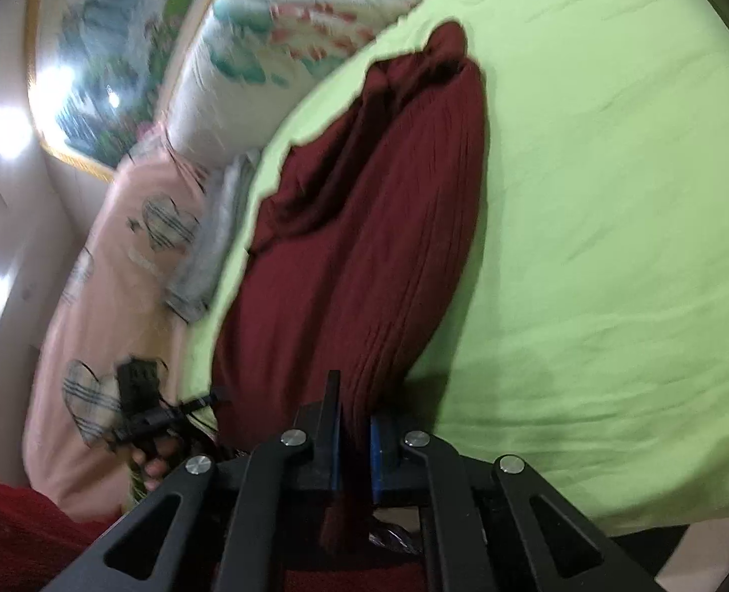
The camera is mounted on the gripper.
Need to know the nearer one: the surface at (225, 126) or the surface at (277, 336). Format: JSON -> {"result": "surface at (277, 336)"}
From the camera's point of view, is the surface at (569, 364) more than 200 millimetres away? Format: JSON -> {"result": false}
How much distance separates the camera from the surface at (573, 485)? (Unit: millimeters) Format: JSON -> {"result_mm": 73}
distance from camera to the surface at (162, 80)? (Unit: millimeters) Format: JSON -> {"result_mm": 740}
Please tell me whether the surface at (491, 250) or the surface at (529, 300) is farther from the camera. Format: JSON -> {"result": "surface at (491, 250)"}
